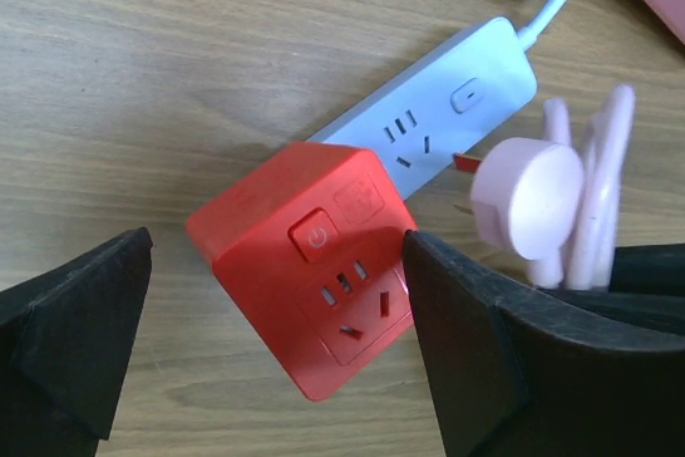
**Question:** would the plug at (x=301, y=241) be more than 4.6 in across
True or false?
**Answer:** false

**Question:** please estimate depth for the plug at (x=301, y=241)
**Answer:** 13.9 cm

